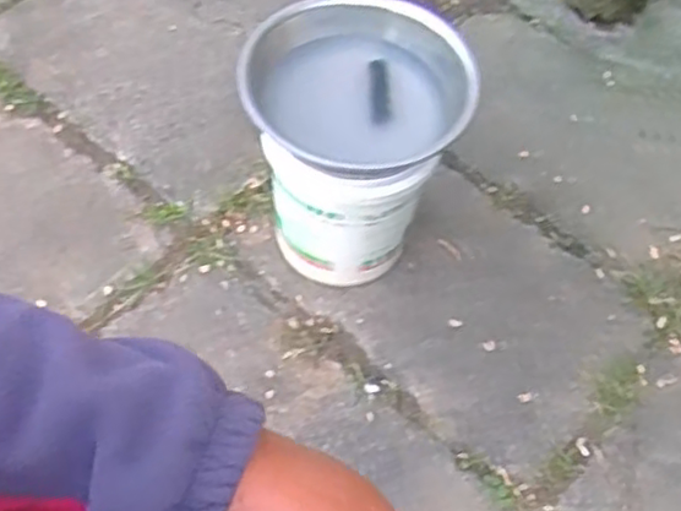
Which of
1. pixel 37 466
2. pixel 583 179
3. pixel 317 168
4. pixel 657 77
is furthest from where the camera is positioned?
pixel 657 77

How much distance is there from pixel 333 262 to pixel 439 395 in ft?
1.057

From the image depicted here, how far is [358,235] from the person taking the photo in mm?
1416

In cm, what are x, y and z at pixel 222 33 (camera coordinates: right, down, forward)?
(-29.6, -55.5, 196.8)

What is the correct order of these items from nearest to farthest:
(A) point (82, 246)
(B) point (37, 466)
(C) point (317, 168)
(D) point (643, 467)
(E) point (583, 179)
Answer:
1. (B) point (37, 466)
2. (C) point (317, 168)
3. (D) point (643, 467)
4. (A) point (82, 246)
5. (E) point (583, 179)

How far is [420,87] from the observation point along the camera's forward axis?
1380 millimetres

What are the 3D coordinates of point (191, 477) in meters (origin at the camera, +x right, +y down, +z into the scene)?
(-0.057, 0.084, 0.296)

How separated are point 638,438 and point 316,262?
0.686 meters

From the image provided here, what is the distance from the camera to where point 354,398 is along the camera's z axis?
145.9 cm

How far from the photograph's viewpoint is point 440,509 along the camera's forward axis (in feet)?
4.495

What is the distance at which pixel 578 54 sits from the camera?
80.37 inches

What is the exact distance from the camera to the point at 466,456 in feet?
4.672

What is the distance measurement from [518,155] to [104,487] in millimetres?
1630

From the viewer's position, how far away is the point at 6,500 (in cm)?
31.0

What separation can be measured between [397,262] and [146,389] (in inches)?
52.01

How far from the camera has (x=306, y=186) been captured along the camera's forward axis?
1.328m

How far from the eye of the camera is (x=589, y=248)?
5.620 feet

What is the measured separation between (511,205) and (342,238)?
49.3 cm

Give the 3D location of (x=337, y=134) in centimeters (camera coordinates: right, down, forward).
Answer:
(-0.6, -20.9, 135.7)

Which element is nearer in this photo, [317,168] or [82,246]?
[317,168]

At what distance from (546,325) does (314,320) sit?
1.534 feet

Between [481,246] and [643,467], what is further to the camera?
[481,246]

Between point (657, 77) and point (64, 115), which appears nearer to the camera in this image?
point (64, 115)
